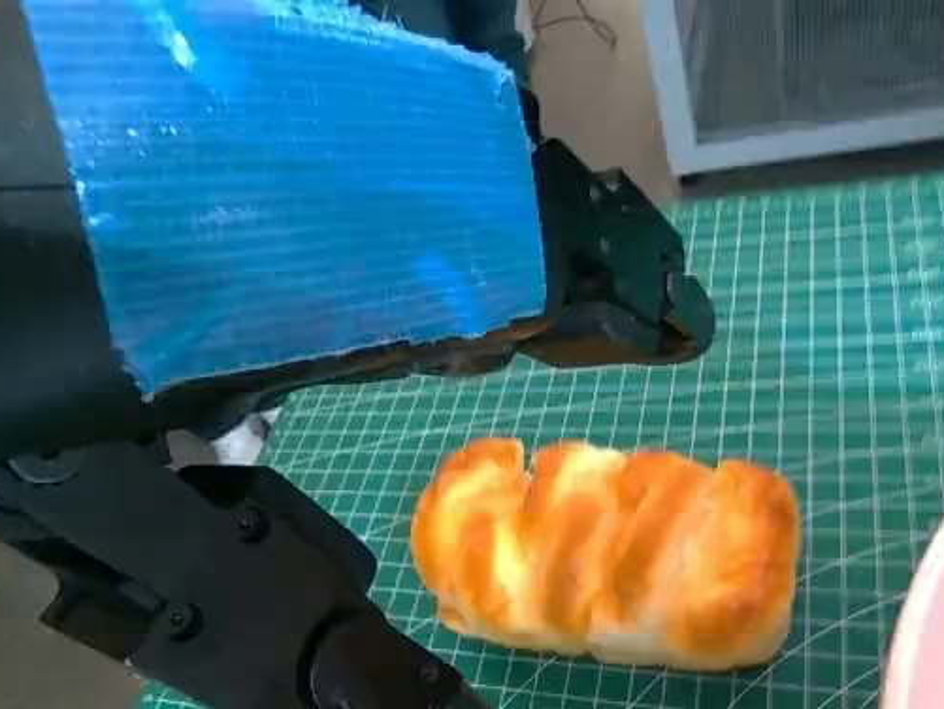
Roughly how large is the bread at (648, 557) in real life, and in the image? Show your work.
True span ≈ 10.7 cm
Endpoints: (414, 532), (794, 573)
Span in the image = √((794 - 414)² + (573 - 532)²) = 382 px
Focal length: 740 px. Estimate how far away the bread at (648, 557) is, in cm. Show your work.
Depth = focal length · true span / span in the image = 740 · 10.7 / 382 = 20.7 cm
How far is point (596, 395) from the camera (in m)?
0.286
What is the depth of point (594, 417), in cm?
28.0
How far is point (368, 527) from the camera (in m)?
0.280
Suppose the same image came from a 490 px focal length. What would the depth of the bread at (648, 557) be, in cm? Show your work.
Depth = focal length · true span / span in the image = 490 · 10.7 / 382 = 13.7 cm
